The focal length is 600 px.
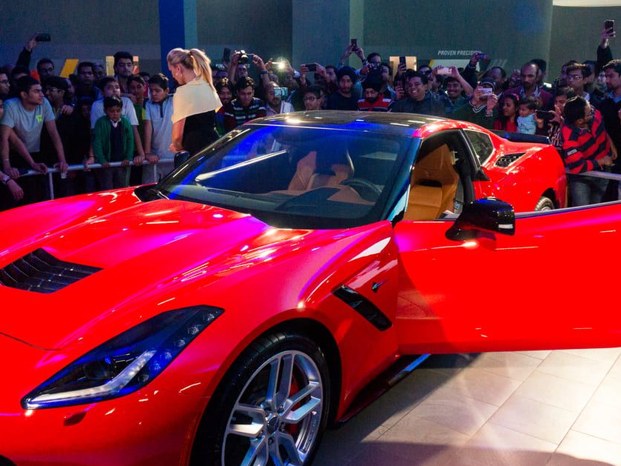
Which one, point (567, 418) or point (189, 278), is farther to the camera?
point (567, 418)

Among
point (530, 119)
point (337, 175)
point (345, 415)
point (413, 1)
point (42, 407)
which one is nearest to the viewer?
point (42, 407)

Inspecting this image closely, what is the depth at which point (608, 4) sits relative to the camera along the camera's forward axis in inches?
977

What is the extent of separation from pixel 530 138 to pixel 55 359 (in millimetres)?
4332

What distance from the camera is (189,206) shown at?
9.50ft

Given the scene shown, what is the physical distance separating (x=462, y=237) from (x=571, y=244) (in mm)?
527

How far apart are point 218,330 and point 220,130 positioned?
17.7 feet

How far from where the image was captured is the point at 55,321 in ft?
6.35

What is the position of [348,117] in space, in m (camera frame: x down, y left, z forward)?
(-0.67, -0.22, 3.51)

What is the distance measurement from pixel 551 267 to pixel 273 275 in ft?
4.63

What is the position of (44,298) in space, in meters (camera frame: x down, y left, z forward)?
(0.23, 0.92, 2.07)

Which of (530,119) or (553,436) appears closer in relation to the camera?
(553,436)

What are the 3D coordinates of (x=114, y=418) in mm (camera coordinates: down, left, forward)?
(532, 566, 1735)

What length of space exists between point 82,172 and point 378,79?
4.08 meters

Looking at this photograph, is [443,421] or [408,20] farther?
[408,20]

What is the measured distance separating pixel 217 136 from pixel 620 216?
3795 millimetres

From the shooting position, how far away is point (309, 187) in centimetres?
300

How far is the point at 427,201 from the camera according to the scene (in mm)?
3770

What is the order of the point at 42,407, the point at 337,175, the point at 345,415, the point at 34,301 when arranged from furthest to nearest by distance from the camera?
1. the point at 337,175
2. the point at 345,415
3. the point at 34,301
4. the point at 42,407

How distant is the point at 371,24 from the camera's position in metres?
17.1

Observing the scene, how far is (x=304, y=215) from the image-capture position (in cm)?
269

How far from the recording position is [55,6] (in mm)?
14743

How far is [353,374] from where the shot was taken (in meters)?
2.53
